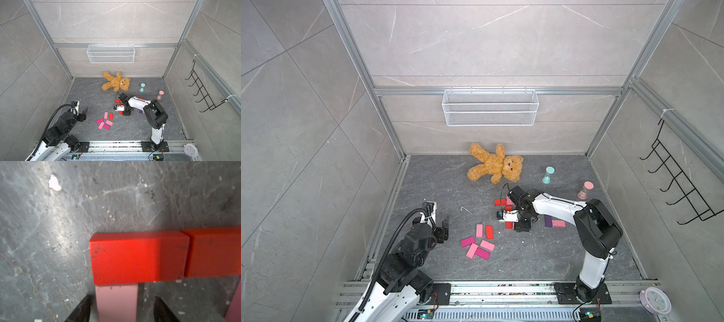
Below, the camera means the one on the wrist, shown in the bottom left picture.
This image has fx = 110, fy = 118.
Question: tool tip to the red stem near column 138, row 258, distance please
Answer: roughly 48 millimetres

